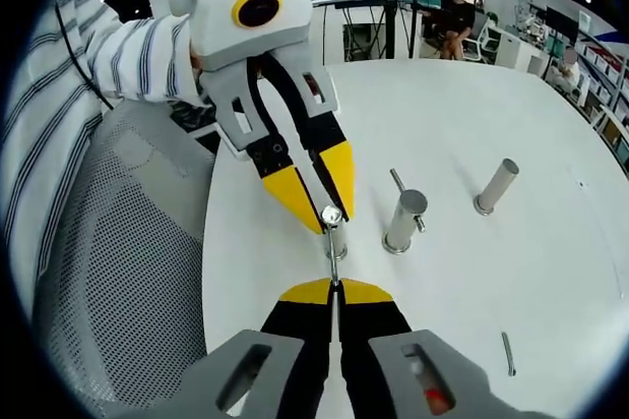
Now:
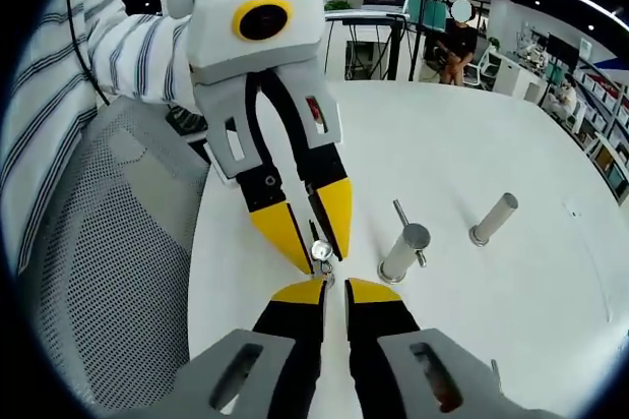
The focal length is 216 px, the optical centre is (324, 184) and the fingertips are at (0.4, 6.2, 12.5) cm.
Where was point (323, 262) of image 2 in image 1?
[334, 226]
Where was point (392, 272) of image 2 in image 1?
[396, 242]
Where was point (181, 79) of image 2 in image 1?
[183, 74]
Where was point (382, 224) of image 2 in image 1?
[383, 197]
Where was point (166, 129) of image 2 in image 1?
[171, 126]
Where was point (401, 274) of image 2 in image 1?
[406, 243]
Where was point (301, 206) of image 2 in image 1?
[307, 172]
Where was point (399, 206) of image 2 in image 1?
[396, 175]
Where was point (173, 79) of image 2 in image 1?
[175, 75]
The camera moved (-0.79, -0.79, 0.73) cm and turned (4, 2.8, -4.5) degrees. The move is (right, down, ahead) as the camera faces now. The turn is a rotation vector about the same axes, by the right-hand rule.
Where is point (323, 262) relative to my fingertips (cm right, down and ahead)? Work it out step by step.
Same point in image 1: (334, 226)
Lens distortion: too large to triangulate
Estimated depth ~ 12.2 cm
Right of the camera ~ 0.0 cm
Down from the camera ~ 4.6 cm
From the fingertips = (right, down, depth) - fingertips = (0.0, 4.6, 12.2) - (0.4, 6.2, 12.5) = (-0.4, -1.6, -0.3) cm
Between the fingers? maybe
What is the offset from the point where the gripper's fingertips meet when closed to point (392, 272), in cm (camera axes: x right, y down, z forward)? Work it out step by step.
Same point in image 1: (396, 242)
Lens distortion: too large to triangulate
Estimated depth ~ 15.0 cm
Right of the camera ~ 5.2 cm
Down from the camera ~ 6.7 cm
From the fingertips = (right, down, depth) - fingertips = (5.2, 6.7, 15.0) - (0.4, 6.2, 12.5) = (4.8, 0.5, 2.5) cm
Between the fingers? no
